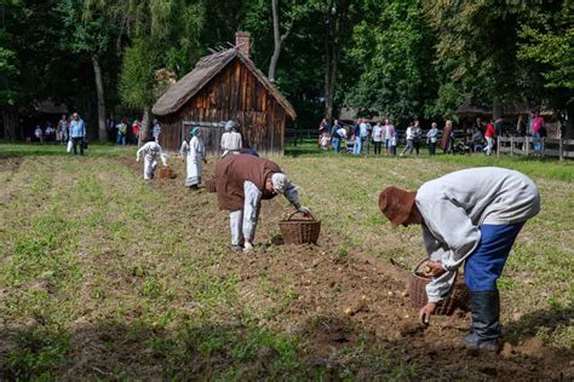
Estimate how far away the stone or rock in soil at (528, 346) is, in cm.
642.6
